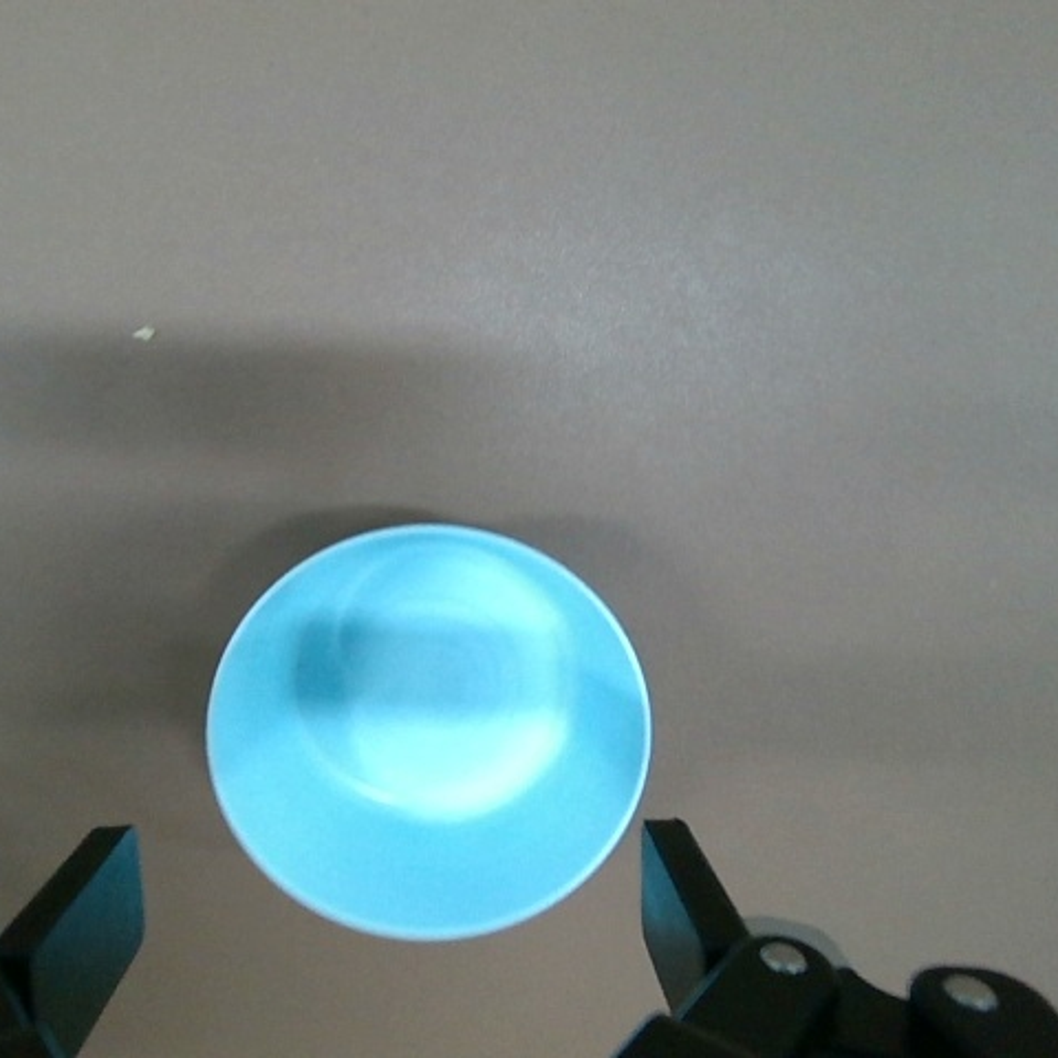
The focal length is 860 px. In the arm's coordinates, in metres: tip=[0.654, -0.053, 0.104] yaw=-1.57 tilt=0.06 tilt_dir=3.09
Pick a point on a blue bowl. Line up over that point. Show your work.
Blue bowl: at (430, 699)
Going straight down, the gripper lands at: (412, 658)
Gap right in the image: about 0.006 m
Gap up in the image: about -0.014 m
Image right, in the arm's axes = (cos(yaw), sin(yaw)) = (cos(-1.57), sin(-1.57)) = (0.001, -1.000)
Image up, in the arm's axes = (-sin(yaw), cos(yaw)) = (1.000, 0.001)
Move = gap right * image right + gap up * image up = 0.006 * (0.001, -1.000) + (-0.014) * (1.000, 0.001) = (-0.014, -0.006) m
Goal = tip + move = (0.654, -0.053) + (-0.014, -0.006) = (0.640, -0.059) m
Distance to move = sqrt((-0.014)^2 + (-0.006)^2) = 0.015 m
Already lined up (within 0.02 m)? 0.015 < 0.02, so yes
